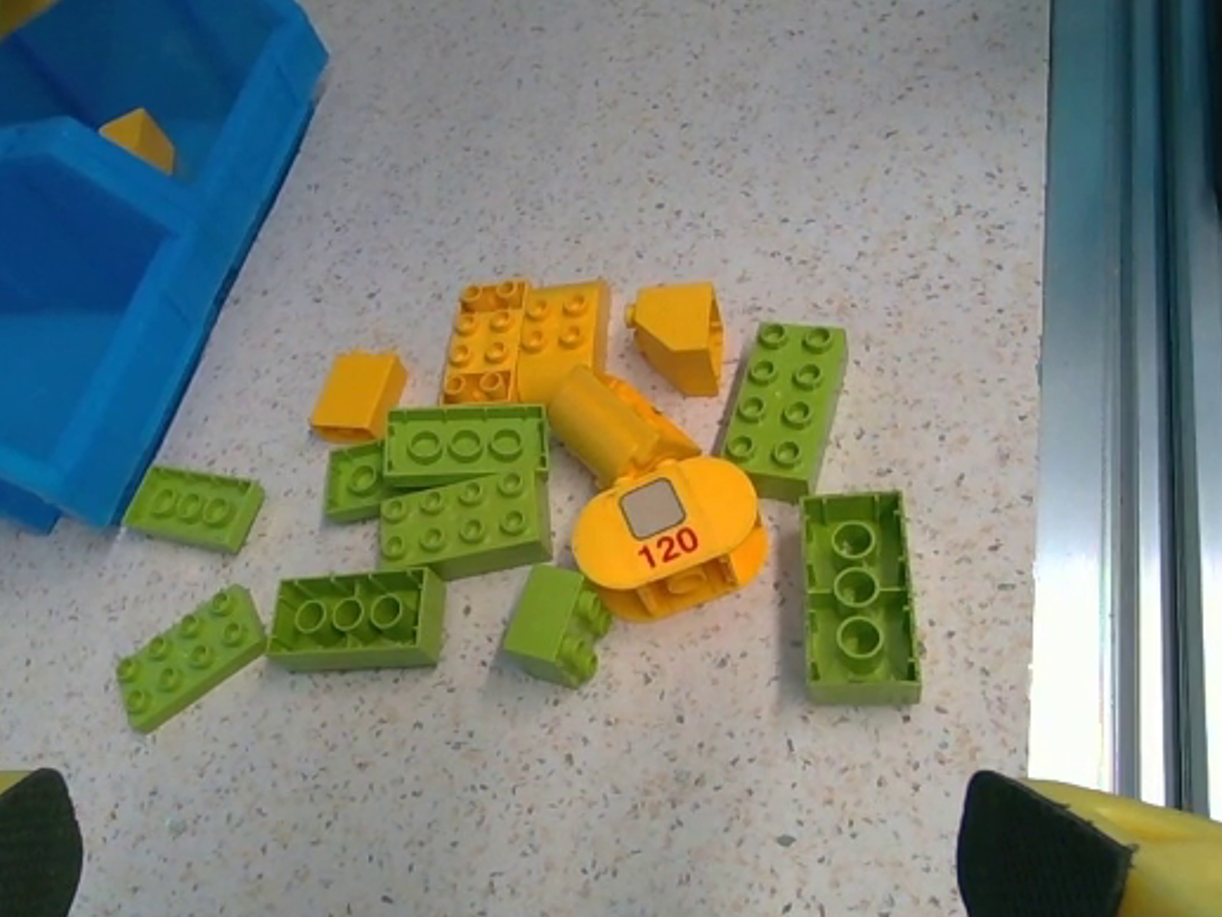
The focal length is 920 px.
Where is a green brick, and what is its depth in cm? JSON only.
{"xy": [783, 398], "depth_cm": 32.5}
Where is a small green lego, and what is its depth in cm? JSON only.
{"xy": [185, 662], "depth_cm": 37.3}
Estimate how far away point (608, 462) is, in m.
0.327
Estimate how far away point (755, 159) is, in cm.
40.9
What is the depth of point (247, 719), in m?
0.361
